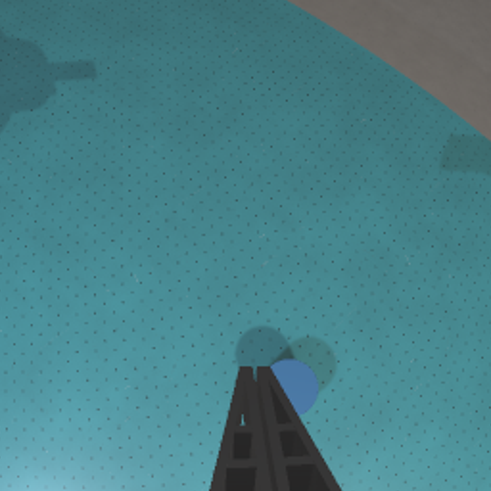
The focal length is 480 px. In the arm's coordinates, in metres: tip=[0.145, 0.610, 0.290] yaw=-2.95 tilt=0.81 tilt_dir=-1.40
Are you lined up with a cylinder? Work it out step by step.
Cylinder: pixel (298, 382)
Where the gripper would land if lowered straight down: (211, 408)
Error right in the picture ≈ 0.056 m
Error up in the picture ≈ 0.015 m
Picture right, in the arm's axes = (cos(yaw), sin(yaw)) = (cos(-2.95), sin(-2.95)) = (-0.982, -0.190)
Picture up, in the arm's axes = (-sin(yaw), cos(yaw)) = (0.190, -0.982)
Move = error right × picture right + error up × picture up = 0.056 × (-0.982, -0.190) + 0.015 × (0.190, -0.982) = (-0.052, -0.025) m
Goal = tip + move = (0.145, 0.610) + (-0.052, -0.025) = (0.093, 0.585) m
Distance to move = √((-0.052)² + (-0.025)²) = 0.058 m
Lined up (within 0.02 m)? 0.058 ≥ 0.02, so no
